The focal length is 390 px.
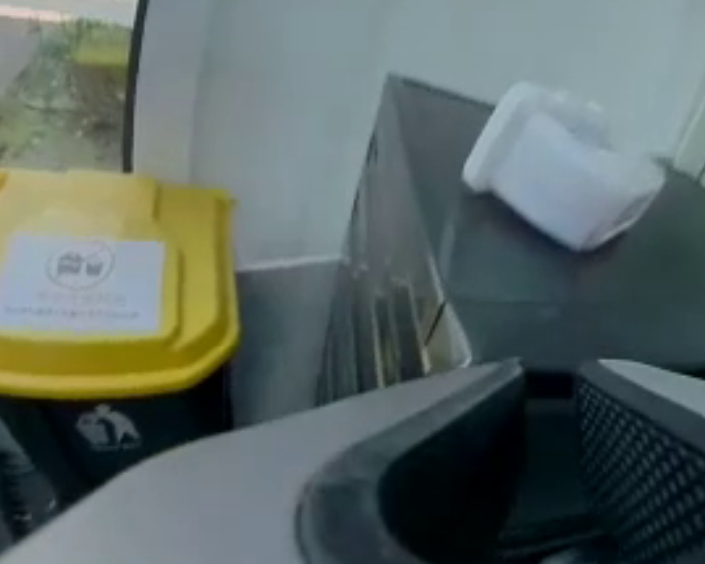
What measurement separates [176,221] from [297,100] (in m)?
0.291

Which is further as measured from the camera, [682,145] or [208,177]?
[682,145]

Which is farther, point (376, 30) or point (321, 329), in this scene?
point (321, 329)

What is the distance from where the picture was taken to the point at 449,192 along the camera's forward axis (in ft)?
0.819

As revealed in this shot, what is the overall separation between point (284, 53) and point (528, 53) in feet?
1.977

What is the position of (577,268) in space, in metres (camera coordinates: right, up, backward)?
(0.129, 0.003, -0.209)

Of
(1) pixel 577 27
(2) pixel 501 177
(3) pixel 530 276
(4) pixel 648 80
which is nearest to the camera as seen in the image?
(3) pixel 530 276

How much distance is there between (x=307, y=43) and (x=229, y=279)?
40.6 cm

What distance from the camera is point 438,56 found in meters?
0.742

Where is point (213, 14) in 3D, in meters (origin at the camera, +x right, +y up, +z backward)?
(-0.250, 0.385, -0.566)

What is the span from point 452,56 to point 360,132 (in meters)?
0.263

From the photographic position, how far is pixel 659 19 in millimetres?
886

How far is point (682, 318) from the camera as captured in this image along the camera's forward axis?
0.601 feet

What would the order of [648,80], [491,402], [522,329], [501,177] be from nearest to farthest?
[491,402]
[522,329]
[501,177]
[648,80]

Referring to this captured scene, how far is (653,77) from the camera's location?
109.1 centimetres

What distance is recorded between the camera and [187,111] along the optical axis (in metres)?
0.659

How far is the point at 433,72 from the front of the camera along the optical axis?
765mm

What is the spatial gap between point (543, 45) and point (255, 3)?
71.1 cm

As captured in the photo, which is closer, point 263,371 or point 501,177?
point 501,177

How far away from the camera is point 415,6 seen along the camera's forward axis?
65.1 centimetres

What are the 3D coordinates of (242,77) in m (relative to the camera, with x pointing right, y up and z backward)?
(-0.206, 0.324, -0.651)

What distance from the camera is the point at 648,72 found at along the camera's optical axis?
1058 millimetres

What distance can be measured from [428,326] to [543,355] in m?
0.054
